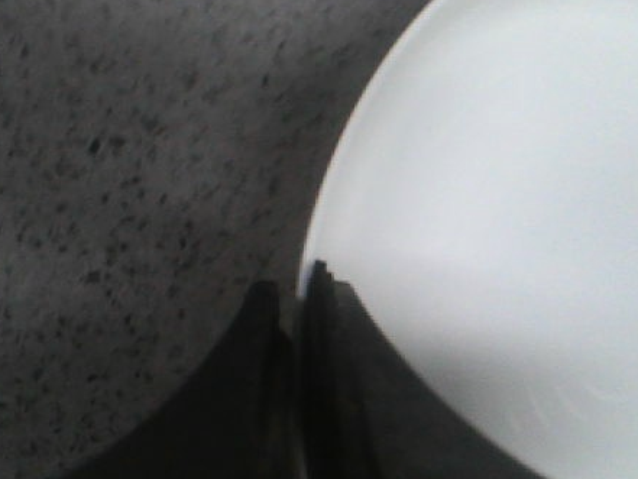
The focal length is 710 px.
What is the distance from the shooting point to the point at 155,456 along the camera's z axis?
0.071 metres

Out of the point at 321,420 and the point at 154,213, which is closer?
the point at 321,420

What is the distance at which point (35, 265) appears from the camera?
0.512ft

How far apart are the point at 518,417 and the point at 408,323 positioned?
0.123 ft

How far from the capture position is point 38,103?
6.25 inches

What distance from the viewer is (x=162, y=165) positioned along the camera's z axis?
165mm

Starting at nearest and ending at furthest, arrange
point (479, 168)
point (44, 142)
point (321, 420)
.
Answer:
point (321, 420) < point (44, 142) < point (479, 168)

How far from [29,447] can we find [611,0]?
0.181 m

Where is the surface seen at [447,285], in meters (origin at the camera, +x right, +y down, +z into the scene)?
(0.032, 0.011, 0.177)

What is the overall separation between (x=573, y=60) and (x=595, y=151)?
0.082 ft

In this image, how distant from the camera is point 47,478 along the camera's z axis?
0.154 meters

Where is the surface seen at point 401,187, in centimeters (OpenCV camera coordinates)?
(2.0, -1.3, 17.4)

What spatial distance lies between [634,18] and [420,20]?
0.064 m

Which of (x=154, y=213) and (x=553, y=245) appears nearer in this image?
(x=154, y=213)

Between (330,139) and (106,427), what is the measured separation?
0.084 metres

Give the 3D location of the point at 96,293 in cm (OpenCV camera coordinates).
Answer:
(-5.0, 1.2, 15.9)

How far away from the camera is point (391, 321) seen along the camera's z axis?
171 mm

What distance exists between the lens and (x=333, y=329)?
0.348ft

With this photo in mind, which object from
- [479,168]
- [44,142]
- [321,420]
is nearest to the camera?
[321,420]

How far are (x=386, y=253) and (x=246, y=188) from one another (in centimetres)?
3.7

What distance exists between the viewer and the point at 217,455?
0.233ft

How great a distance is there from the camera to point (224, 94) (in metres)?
0.171

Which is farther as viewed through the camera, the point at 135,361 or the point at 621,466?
the point at 621,466
